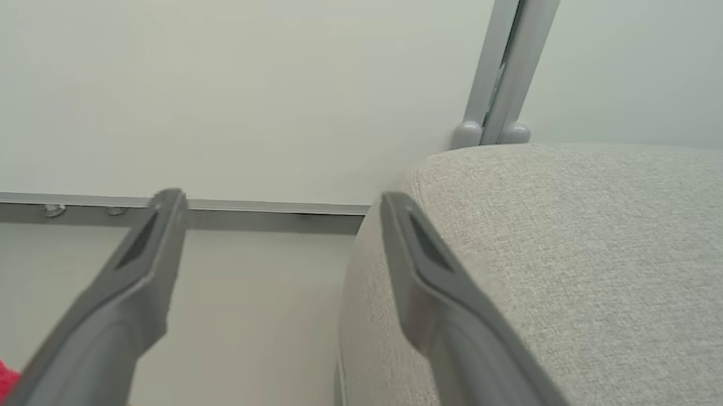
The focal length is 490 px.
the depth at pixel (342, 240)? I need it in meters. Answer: 0.845 m
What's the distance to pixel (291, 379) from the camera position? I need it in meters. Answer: 0.621 m
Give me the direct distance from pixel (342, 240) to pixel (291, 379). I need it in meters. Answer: 0.279 m
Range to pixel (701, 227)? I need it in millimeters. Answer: 359 mm
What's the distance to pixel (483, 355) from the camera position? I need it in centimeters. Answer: 7.5 cm
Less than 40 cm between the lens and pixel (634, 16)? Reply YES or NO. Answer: NO
